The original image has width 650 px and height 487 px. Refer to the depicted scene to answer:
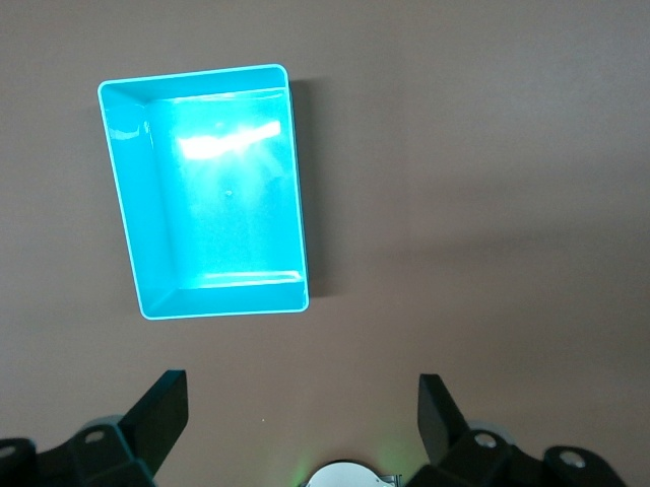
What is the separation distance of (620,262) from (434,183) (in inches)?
12.70

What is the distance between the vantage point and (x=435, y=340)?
655 millimetres

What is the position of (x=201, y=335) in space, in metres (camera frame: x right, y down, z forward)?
(-0.215, 0.149, 0.668)

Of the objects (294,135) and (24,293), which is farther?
(24,293)

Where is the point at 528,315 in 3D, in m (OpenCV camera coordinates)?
(0.327, 0.110, 0.639)

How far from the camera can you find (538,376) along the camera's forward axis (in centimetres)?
66.4

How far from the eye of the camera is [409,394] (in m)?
0.680

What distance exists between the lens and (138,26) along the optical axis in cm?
56.0

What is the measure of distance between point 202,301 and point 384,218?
307 mm

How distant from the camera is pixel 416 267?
62.7 centimetres

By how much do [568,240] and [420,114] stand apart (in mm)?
304

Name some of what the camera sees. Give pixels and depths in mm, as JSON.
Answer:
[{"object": "teal bin", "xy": [192, 75], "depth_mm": 483}]

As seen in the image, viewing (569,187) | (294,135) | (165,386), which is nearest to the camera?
(165,386)

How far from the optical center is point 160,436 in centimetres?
12.9

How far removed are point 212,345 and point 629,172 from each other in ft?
2.329

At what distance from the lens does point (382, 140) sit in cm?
58.4

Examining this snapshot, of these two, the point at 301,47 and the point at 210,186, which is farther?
the point at 210,186

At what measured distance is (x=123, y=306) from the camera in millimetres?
662
